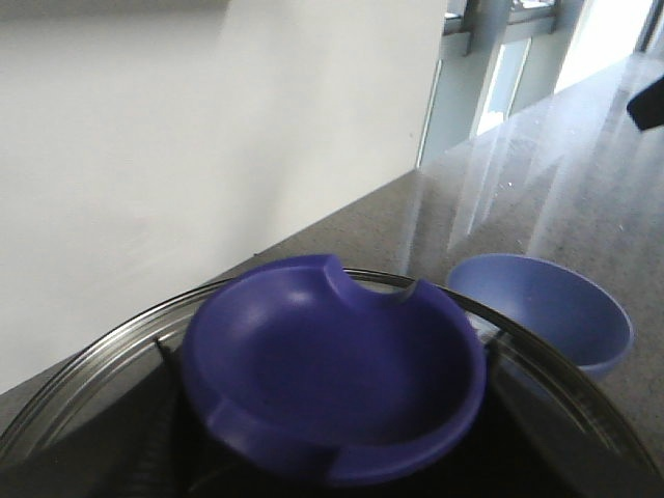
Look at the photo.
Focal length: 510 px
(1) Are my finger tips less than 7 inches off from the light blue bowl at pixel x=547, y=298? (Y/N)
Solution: N.
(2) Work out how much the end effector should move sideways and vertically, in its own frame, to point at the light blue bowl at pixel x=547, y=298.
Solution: Right 8.3 inches, then down 6.5 inches.
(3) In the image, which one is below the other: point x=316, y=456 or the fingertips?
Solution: Point x=316, y=456.
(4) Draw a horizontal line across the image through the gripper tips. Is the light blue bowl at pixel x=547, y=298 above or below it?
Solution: Above.
